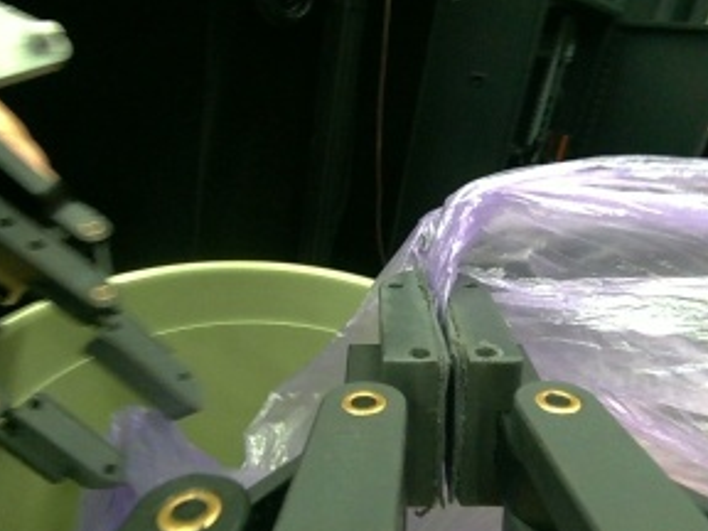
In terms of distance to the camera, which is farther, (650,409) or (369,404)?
(650,409)

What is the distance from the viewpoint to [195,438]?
0.941 ft

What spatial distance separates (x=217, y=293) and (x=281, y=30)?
130.6cm

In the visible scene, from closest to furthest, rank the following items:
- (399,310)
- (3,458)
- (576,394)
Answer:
1. (576,394)
2. (399,310)
3. (3,458)

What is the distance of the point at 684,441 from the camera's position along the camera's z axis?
12.5 cm

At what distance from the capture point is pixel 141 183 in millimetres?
1400

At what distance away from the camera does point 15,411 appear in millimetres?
149

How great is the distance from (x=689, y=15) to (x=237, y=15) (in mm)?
1404

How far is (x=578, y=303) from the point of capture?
0.464 ft

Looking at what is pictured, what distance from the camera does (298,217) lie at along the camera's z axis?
168.9 centimetres

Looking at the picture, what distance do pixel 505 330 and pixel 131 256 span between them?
151.3 centimetres

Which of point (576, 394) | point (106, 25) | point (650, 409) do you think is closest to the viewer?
point (576, 394)

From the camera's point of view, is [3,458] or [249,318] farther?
[249,318]

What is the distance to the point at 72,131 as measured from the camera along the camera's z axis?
126.1 cm

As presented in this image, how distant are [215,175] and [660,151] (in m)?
1.300

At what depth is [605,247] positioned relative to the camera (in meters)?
0.144

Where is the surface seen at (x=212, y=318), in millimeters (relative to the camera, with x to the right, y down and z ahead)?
(-71, 27, 272)

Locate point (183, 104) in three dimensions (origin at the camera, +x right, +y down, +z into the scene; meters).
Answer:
(-0.427, -0.405, 1.371)

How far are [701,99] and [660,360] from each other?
1647 mm

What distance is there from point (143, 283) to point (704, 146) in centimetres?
174.0

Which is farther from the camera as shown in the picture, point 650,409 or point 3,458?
point 3,458

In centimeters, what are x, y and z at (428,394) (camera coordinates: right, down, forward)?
(1.1, 1.9, 7.8)

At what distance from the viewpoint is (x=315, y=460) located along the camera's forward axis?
5.9 cm
